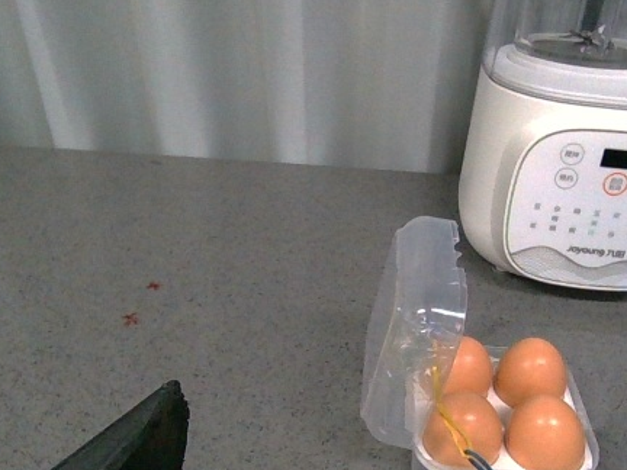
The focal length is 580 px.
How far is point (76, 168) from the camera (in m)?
0.69
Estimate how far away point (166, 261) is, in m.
0.52
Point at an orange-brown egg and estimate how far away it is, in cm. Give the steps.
Location: (543, 440)
Opposite edges: (507, 434), (584, 434)
Apparent size = 584 - 507 = 77 px
Actual size ≈ 3.8 cm
Distance = focal length × actual size / apparent size = 580 × 3.8 / 77 = 28.6 cm
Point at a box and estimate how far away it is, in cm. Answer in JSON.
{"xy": [418, 315], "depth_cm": 23.5}
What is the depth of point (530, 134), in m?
0.42
